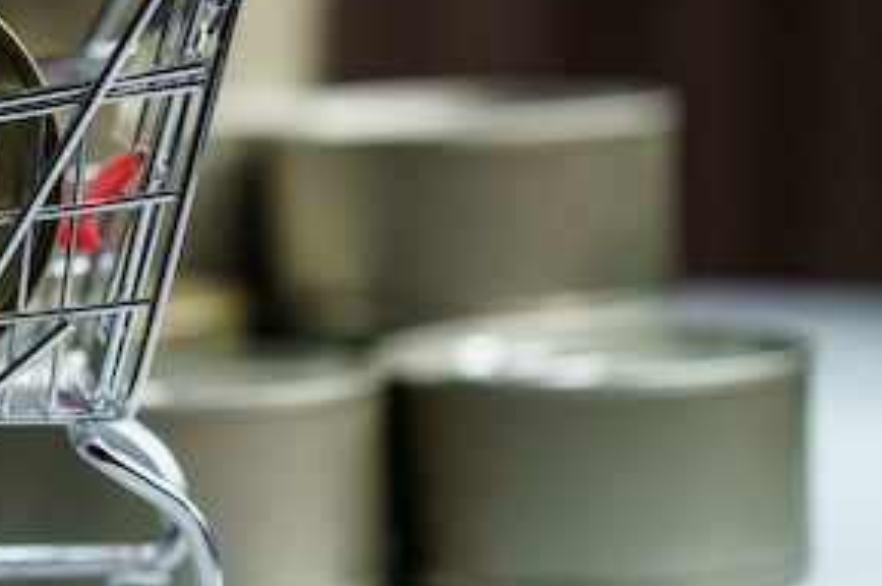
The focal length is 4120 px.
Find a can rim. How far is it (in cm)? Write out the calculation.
Location: (602, 361)
Opposite edges: (395, 364), (807, 358)
Size in the image = √((807 - 395)² + (364 - 358)²) = 412 px
Actual size ≈ 9.1 cm
Distance = focal length × actual size / size in the image = 4120 × 9.1 / 412 = 91.0 cm
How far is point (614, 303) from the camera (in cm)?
95.8
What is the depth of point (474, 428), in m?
0.878
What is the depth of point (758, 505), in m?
0.882
